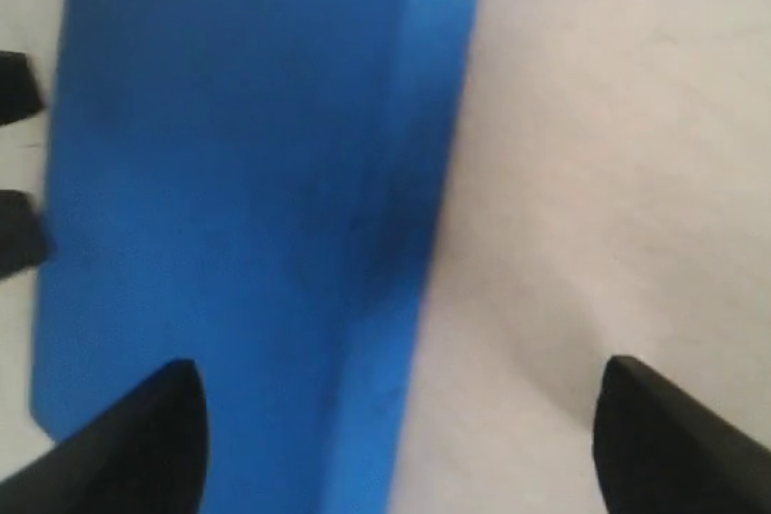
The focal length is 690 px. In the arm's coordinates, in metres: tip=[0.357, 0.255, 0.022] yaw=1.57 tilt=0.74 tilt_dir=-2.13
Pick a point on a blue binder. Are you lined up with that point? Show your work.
Blue binder: at (228, 197)
Where the gripper would land if lowered straight down: (487, 380)
Offset right in the picture ≈ -0.069 m
Offset up in the picture ≈ 0.038 m
Picture right, in the arm's axes = (cos(yaw), sin(yaw)) = (cos(1.57), sin(1.57)) = (0.001, 1.000)
Picture up, in the arm's axes = (-sin(yaw), cos(yaw)) = (-1.000, 0.001)
Move = offset right × picture right + offset up × picture up = -0.069 × (0.001, 1.000) + 0.038 × (-1.000, 0.001) = (-0.038, -0.069) m
Goal = tip + move = (0.357, 0.255) + (-0.038, -0.069) = (0.319, 0.186) m
Distance to move = √((-0.038)² + (-0.069)²) = 0.079 m
Lined up (within 0.02 m)? 0.079 ≥ 0.02, so no
